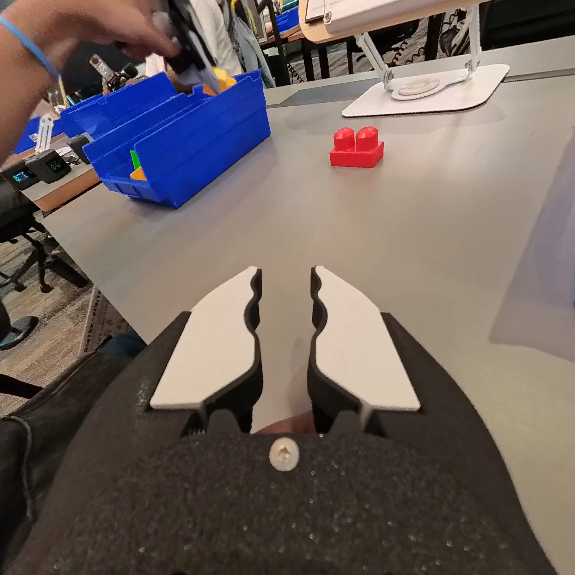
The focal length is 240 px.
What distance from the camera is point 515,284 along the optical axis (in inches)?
6.52

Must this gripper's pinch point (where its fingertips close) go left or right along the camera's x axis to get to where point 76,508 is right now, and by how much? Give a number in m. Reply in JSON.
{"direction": "left", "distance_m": 0.039}

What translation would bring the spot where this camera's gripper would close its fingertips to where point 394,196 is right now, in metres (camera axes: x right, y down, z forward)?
(0.118, -0.089, 0.119)

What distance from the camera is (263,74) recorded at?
1.252 metres

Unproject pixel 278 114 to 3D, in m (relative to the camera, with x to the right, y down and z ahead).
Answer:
(-0.021, -0.418, 0.583)

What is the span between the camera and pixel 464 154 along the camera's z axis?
275mm

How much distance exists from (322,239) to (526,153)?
0.224 metres

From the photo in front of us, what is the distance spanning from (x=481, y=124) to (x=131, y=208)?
567 mm

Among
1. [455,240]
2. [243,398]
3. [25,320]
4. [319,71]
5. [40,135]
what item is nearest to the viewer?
[243,398]

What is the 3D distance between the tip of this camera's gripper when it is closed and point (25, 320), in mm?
2295

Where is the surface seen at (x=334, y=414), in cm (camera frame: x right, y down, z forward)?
(1.4, 3.8, 7.2)

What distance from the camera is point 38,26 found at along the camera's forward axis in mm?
283

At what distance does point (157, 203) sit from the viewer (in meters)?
0.436

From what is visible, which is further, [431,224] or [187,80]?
[187,80]

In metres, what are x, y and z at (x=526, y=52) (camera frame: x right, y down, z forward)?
(0.403, -0.397, 0.407)

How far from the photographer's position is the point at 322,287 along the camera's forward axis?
0.108 meters

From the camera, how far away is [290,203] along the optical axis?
0.313 metres

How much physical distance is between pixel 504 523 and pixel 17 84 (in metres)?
0.507

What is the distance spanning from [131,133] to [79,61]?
3641 millimetres

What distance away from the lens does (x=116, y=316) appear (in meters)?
0.659

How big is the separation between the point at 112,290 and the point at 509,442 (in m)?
0.380

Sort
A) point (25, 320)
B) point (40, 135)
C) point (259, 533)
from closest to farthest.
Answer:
point (259, 533) < point (40, 135) < point (25, 320)

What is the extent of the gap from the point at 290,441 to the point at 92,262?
0.431m

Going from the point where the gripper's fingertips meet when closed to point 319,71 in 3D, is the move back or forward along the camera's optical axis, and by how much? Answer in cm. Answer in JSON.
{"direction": "forward", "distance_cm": 309.9}

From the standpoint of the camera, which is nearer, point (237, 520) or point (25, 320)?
point (237, 520)

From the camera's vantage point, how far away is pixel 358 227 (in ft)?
0.813
